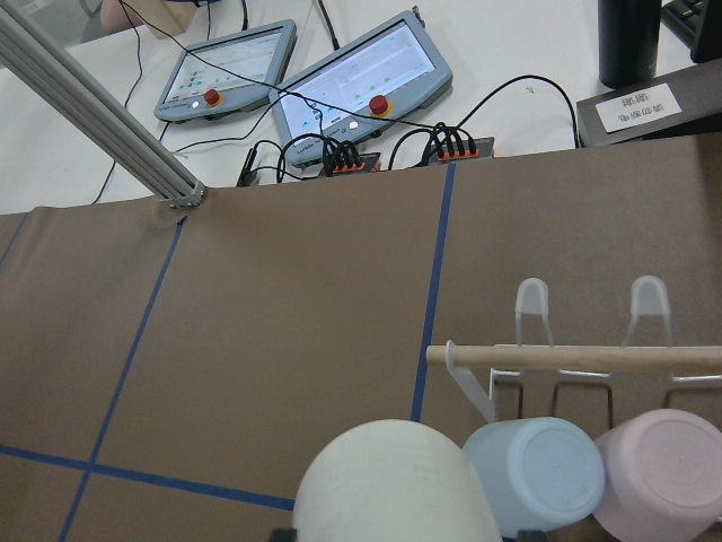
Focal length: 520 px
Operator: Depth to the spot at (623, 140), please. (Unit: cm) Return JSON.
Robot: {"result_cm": 59.6}
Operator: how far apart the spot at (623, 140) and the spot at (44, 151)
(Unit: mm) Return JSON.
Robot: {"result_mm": 1281}
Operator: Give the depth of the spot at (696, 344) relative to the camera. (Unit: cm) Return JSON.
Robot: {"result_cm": 43.5}
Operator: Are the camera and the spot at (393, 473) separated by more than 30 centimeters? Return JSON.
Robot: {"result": false}
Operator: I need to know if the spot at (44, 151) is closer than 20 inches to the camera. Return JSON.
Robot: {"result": false}
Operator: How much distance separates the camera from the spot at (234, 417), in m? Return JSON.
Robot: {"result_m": 0.575}
